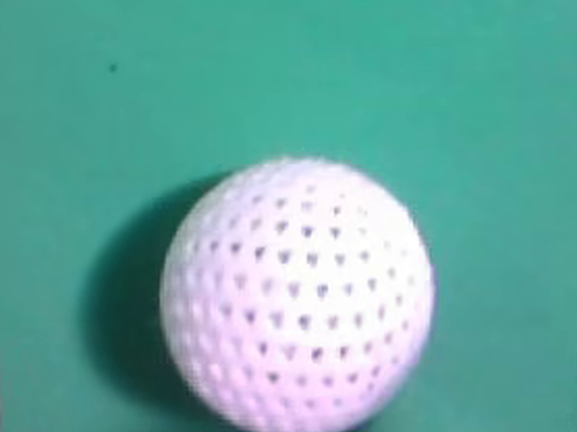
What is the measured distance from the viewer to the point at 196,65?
16.4 cm

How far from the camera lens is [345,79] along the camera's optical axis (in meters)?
0.16

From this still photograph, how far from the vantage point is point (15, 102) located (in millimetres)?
171

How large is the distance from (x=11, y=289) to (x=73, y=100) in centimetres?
3.8

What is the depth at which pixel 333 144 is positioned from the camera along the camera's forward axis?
16.5 cm

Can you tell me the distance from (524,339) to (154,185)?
0.220ft

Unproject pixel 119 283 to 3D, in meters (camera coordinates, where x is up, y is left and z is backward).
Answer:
(-0.012, 0.030, -0.181)

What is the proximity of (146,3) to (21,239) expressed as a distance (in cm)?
4.9

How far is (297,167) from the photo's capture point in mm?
151

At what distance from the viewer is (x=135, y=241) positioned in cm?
17.7

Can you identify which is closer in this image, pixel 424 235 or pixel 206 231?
pixel 206 231

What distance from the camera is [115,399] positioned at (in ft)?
0.62

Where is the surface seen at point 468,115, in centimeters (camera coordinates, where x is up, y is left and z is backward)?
(1.6, -2.8, -16.1)

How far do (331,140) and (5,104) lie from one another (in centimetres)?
5.5

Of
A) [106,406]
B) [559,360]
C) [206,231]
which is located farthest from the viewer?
[106,406]

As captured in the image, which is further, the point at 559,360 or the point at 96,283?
the point at 96,283

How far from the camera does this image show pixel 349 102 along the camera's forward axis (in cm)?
16.2

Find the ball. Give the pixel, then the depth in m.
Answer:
[297, 295], 0.137 m
